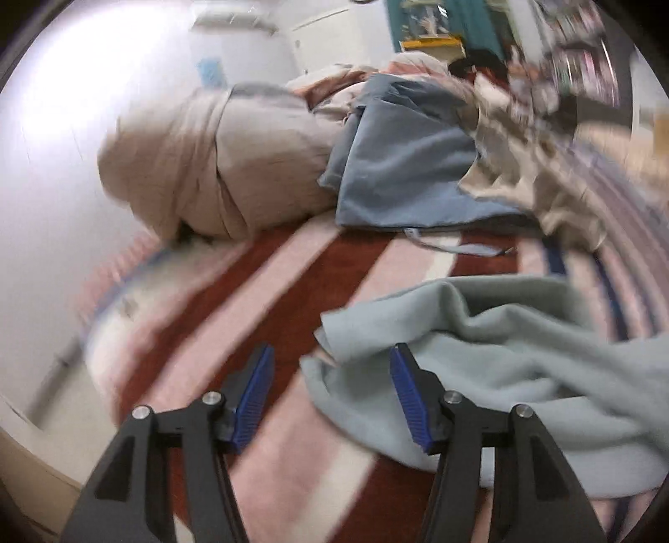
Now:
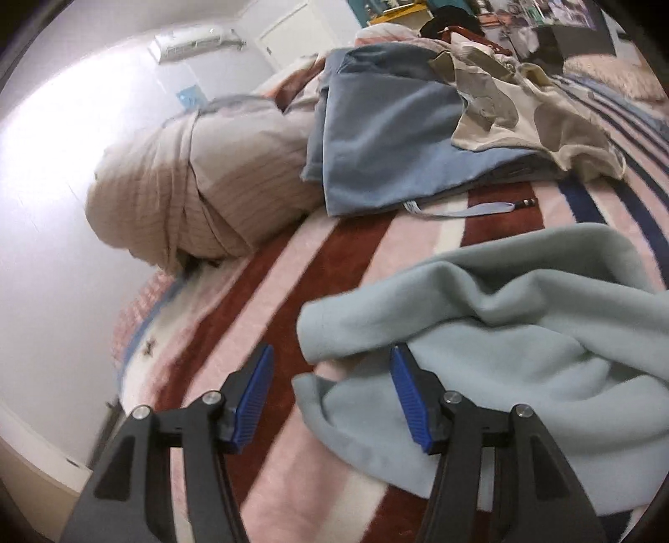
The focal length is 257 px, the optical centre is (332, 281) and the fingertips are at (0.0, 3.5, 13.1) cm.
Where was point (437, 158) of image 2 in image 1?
[442, 197]
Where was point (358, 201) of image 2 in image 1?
[366, 217]
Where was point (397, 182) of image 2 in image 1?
[403, 209]
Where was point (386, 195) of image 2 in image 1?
[392, 218]
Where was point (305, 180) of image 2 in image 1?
[321, 185]
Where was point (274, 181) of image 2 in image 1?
[292, 179]
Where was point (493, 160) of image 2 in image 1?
[489, 210]
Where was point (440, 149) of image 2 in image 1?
[447, 189]
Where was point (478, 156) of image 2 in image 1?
[478, 203]
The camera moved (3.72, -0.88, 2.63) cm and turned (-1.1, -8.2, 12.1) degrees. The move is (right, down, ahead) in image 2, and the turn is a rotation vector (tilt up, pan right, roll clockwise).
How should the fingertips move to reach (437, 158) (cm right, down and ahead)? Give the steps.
Same point in image 1: (442, 197)
Lens distortion: too large to triangulate
Depth by eye ~ 23.6 cm
Right of the camera ~ 11.2 cm
Down from the camera ~ -13.1 cm
From the fingertips = (right, down, depth) - fingertips = (11.2, -13.1, 23.6) - (0.0, 3.5, 13.1) = (11.2, -16.6, 10.5) cm
Between the fingers? no
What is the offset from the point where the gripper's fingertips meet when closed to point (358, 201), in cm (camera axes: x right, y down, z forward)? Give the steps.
Same point in image 1: (366, 217)
Lens distortion: small
Corrected for the turn = (366, 217) rotated by (1.1, 8.2, -12.1) degrees = (389, 200)
Parallax in x = 389 - 358 = 31 px
Pixels from centre = 389 - 332 = 57 px
Depth = (focal length * move right - pixels from centre * move ahead) / parallax = (257 * 3.72 - 57 * 2.63) / 31 = (956.04 - 149.91) / 31 = 806.13 / 31 = 26.0 cm
Right of the camera ~ 2.8 cm
Down from the camera ~ -8.3 cm
From the fingertips = (right, down, depth) - fingertips = (2.8, -8.3, 26.0) - (0.0, 3.5, 13.1) = (2.8, -11.8, 12.9) cm
Between the fingers? no
